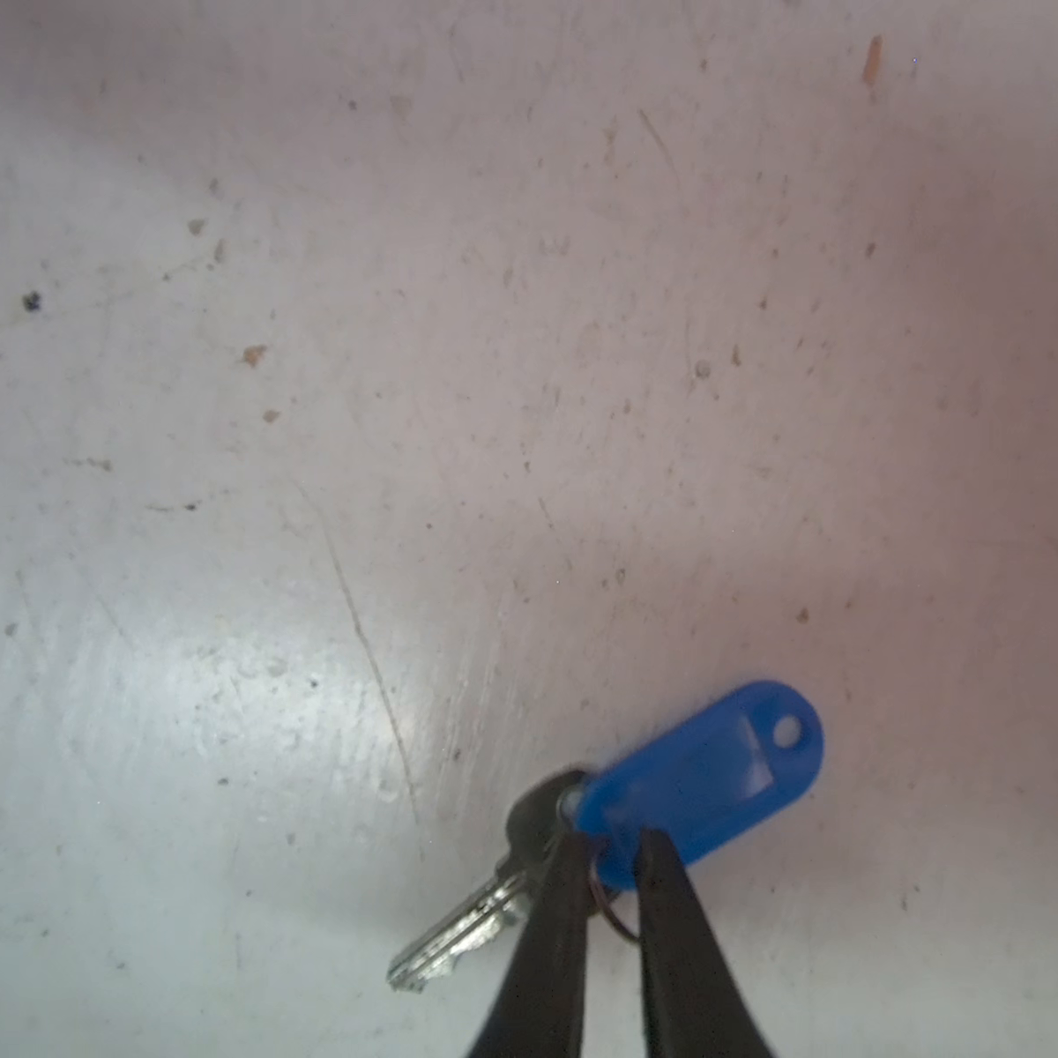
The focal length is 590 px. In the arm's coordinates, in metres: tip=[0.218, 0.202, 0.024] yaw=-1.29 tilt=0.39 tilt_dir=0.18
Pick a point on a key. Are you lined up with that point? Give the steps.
Key: at (543, 809)
Going straight down, the gripper lands at: (597, 828)
Error right in the image ≈ -0.010 m
Error up in the image ≈ 0.002 m
Image right, in the arm's axes = (cos(yaw), sin(yaw)) = (cos(-1.29), sin(-1.29)) = (0.277, -0.961)
Image up, in the arm's axes = (-sin(yaw), cos(yaw)) = (0.961, 0.277)
Move = error right · image right + error up · image up = -0.010 · (0.277, -0.961) + 0.002 · (0.961, 0.277) = (-0.001, 0.010) m
Goal = tip + move = (0.218, 0.202) + (-0.001, 0.010) = (0.217, 0.212) m
Distance to move = √((-0.001)² + 0.010²) = 0.010 m
Lined up (within 0.02 m)? 0.010 < 0.02, so yes
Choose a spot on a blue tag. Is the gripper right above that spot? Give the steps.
Blue tag: at (731, 765)
Going straight down, the gripper lands at: (597, 828)
Error right in the image ≈ 0.024 m
Error up in the image ≈ 0.009 m
Image right, in the arm's axes = (cos(yaw), sin(yaw)) = (cos(-1.29), sin(-1.29)) = (0.277, -0.961)
Image up, in the arm's axes = (-sin(yaw), cos(yaw)) = (0.961, 0.277)
Move = error right · image right + error up · image up = 0.024 · (0.277, -0.961) + 0.009 · (0.961, 0.277) = (0.015, -0.021) m
Goal = tip + move = (0.218, 0.202) + (0.015, -0.021) = (0.233, 0.181) m
Distance to move = √(0.015² + (-0.021)²) = 0.026 m
Lined up (within 0.02 m)? 0.026 ≥ 0.02, so no
